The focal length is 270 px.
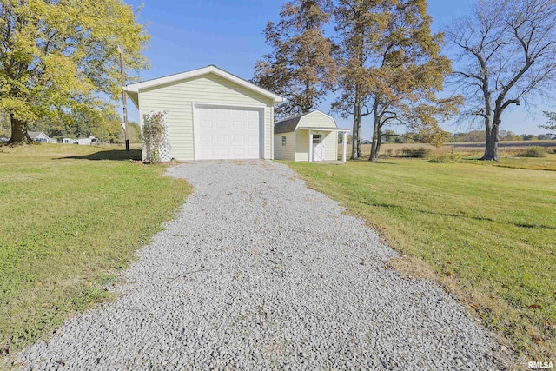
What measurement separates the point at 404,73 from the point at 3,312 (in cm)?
2375

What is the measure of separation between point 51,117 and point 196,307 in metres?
18.7

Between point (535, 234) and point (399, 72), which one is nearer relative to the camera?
point (535, 234)

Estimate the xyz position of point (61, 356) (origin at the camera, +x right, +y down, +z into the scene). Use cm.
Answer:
(-154, 122, 189)

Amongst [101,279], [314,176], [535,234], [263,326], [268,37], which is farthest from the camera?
[268,37]

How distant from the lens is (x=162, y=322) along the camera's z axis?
7.41ft

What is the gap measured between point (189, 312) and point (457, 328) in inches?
93.5

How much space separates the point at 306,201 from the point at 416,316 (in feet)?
12.5

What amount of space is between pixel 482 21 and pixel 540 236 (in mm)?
28923

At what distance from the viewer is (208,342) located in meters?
2.06

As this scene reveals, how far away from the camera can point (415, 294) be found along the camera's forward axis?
9.17ft

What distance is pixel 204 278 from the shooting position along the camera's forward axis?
2959mm

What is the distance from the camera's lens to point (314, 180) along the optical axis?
8539 millimetres

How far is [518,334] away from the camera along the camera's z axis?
7.47 feet

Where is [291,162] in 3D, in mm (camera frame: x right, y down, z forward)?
(656, -1100, 12906)

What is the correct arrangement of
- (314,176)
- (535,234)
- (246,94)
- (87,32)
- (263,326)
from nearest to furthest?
1. (263,326)
2. (535,234)
3. (314,176)
4. (246,94)
5. (87,32)

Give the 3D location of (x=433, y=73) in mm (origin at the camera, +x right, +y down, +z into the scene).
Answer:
(11950, -8588, 20312)

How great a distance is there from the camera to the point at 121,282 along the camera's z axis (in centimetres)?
282

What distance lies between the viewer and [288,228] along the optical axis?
4.46 meters

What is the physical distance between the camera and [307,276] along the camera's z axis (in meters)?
3.07

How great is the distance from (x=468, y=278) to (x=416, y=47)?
24.1 metres

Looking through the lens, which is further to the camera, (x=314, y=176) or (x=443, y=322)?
(x=314, y=176)

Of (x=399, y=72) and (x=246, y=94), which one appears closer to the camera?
(x=246, y=94)
